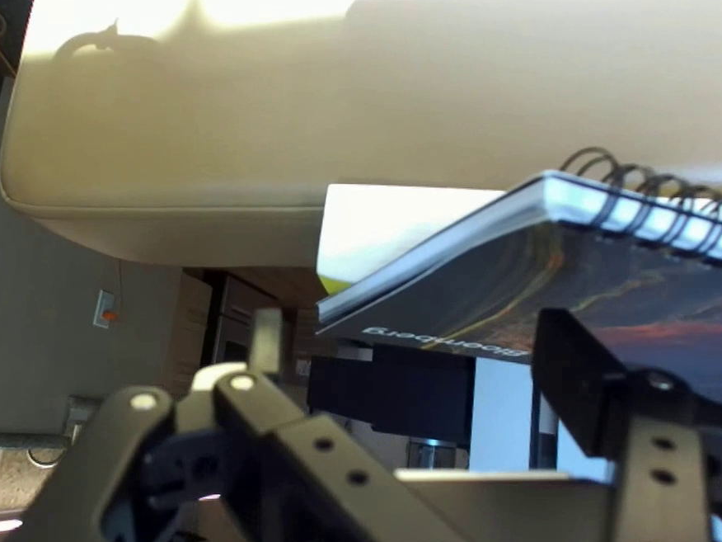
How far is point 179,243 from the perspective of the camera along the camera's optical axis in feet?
1.040

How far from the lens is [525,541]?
0.085 m

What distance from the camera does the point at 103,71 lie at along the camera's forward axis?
295 mm

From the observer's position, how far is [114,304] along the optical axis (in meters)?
2.003

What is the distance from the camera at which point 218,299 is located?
3.607 metres

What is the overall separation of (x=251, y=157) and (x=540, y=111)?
0.380 feet

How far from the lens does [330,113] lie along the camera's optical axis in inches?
9.87

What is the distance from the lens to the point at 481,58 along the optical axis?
0.238 metres

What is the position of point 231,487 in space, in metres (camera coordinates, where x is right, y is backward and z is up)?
(-0.026, -0.116, -0.042)

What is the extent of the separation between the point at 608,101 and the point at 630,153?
20 millimetres

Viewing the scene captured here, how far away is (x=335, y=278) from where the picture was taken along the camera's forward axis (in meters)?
0.216

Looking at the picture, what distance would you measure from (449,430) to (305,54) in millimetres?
1275

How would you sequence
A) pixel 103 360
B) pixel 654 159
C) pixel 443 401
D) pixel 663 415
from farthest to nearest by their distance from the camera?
pixel 103 360
pixel 443 401
pixel 654 159
pixel 663 415

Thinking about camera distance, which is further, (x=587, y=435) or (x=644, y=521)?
(x=587, y=435)

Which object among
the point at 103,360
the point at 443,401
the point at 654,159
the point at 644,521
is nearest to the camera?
the point at 644,521

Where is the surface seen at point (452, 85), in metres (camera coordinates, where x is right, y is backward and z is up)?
(0.035, -0.239, 0.071)

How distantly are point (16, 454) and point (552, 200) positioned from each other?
11.390ft

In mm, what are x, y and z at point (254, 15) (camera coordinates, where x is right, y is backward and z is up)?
(-49, -272, 115)

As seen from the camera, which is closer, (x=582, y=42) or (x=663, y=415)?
(x=663, y=415)

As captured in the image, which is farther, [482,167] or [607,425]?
[482,167]

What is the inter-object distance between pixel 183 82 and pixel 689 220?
0.225 meters

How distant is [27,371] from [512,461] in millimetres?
1335

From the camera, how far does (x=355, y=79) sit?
0.250 metres
